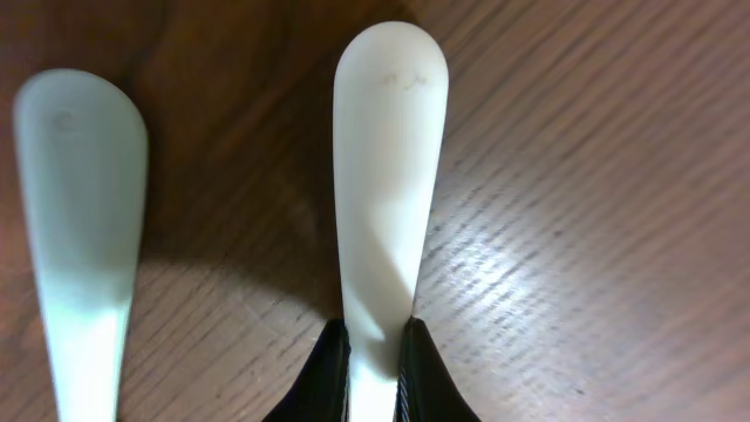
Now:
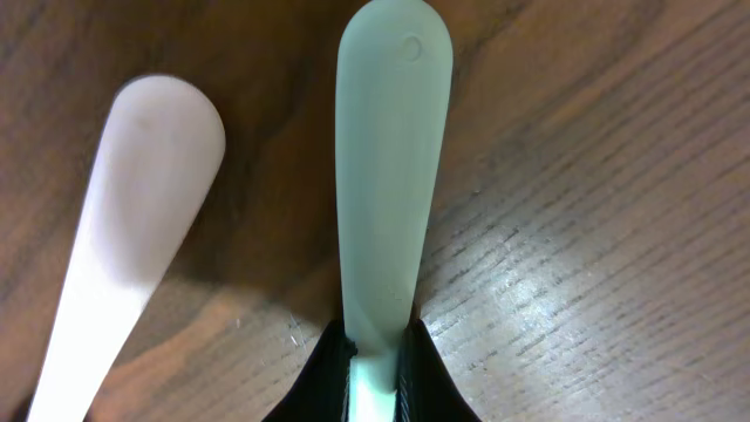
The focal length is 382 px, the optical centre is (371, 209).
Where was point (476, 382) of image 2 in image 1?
[250, 391]
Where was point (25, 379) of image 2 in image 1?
out of view
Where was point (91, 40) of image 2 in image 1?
out of view
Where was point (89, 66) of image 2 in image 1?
out of view
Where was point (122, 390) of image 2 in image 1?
out of view
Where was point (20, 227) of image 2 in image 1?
out of view
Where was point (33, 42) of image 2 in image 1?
out of view
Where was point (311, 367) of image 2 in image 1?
on the gripper
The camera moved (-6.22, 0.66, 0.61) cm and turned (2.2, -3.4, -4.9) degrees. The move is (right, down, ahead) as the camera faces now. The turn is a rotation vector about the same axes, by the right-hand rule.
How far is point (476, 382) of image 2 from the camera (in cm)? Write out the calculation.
In image 1: (250, 391)
Lens distortion: small
With the camera's turn undone = (250, 391) rotated by (-2.2, 3.4, 4.9) degrees = (257, 396)
Parallax in x = 257 − 476 = -219 px
Pixels from centre = 257 − 371 = -114 px
Depth = (focal length × move right − pixels from centre × move ahead) ÷ parallax = (382 × (-6.22) − (-114) × 0.61) ÷ (-219) = (-2376.04 − (-69.54)) ÷ (-219) = -2306.5 ÷ (-219) = 10.5 cm
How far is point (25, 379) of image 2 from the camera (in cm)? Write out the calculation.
In image 1: out of view, so can't triangulate
Depth by eye ≈ 10.7 cm
